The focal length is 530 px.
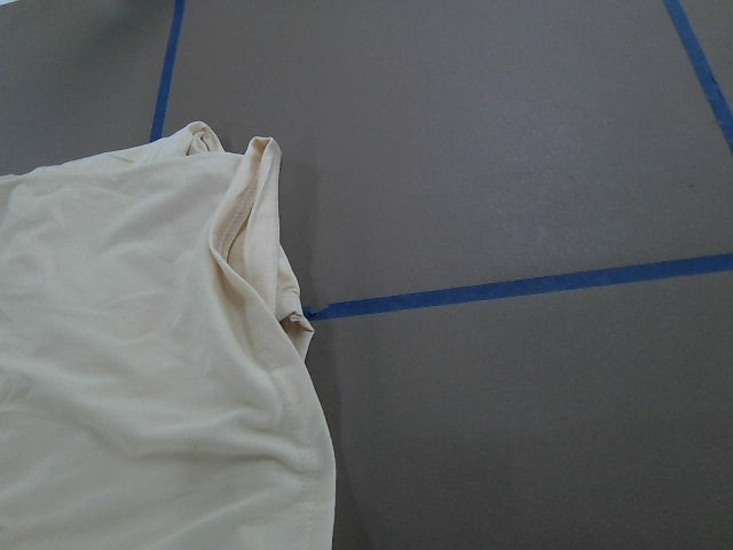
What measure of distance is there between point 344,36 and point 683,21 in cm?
24.9

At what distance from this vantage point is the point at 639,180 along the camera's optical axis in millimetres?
320

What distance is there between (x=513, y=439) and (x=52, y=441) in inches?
10.42

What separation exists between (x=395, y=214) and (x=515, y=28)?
0.18m

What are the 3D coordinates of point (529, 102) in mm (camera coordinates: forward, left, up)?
(363, -111, 117)

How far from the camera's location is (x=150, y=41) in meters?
0.48

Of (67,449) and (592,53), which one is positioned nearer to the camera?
(67,449)

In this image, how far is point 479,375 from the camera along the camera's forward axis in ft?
0.94

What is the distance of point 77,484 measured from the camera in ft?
0.98

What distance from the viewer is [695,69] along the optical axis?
34.8 cm

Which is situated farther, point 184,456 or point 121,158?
point 121,158

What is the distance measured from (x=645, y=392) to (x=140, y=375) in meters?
0.28

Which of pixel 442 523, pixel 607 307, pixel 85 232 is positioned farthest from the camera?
pixel 85 232

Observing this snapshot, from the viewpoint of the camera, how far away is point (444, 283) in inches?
12.43

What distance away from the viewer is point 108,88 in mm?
464

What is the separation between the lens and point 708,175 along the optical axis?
313 millimetres

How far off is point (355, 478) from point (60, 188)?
0.992ft

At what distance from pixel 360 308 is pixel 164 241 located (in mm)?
156

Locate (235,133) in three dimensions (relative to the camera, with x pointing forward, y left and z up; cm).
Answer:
(41.0, 10.3, 10.8)

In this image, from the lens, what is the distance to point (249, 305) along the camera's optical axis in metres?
0.32

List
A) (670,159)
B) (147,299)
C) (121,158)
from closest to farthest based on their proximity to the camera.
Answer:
1. (670,159)
2. (147,299)
3. (121,158)

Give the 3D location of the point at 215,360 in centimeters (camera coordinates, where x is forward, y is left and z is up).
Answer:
(31.0, 8.9, -5.1)

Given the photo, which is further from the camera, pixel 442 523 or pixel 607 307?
pixel 607 307
